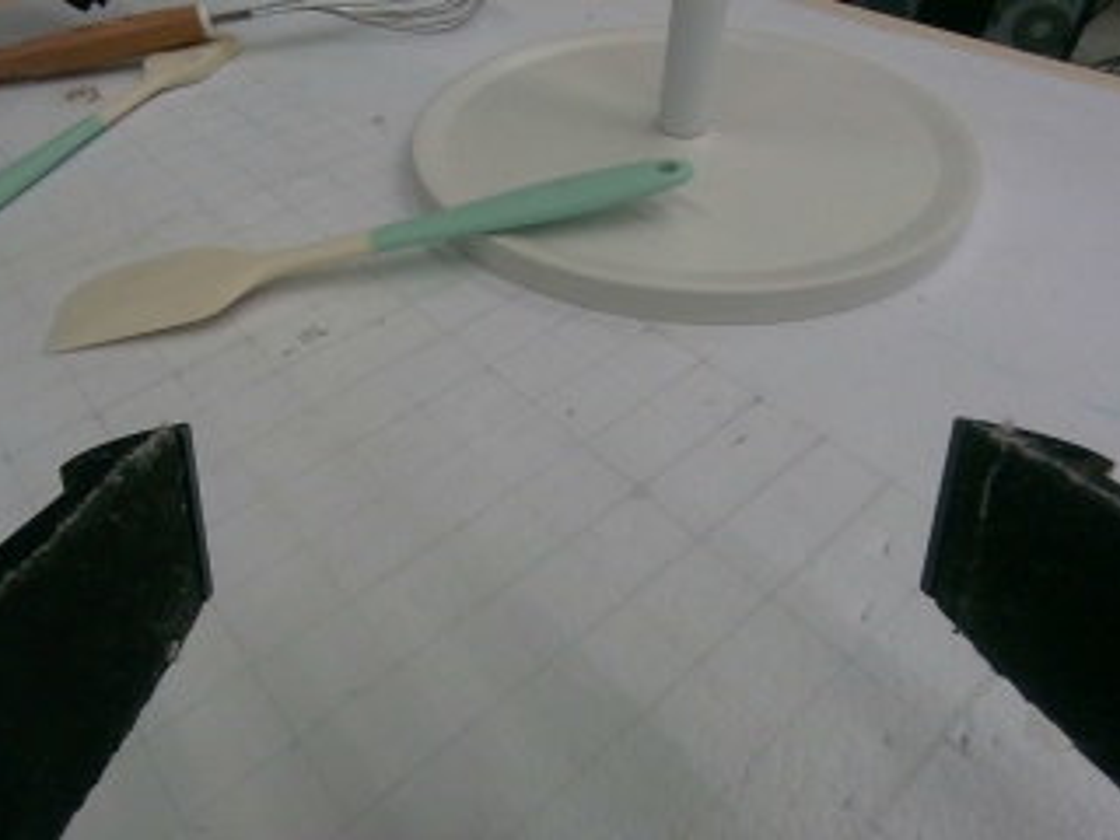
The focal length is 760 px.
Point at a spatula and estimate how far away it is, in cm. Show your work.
Pixel: (169, 288)
Endpoints: (57, 318), (682, 162)
Apparent span = sqrt((682 - 57)^2 + (318 - 162)^2) = 644 px
Real span: about 20.6 cm
Depth = focal length * real span / apparent span = 760 * 20.6 / 644 = 24.3 cm
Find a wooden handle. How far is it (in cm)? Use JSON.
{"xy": [99, 43], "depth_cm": 37.3}
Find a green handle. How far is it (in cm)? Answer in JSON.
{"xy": [582, 194], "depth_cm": 23.6}
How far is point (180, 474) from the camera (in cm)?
8.5
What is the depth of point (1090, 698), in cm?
7.1
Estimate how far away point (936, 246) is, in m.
0.230
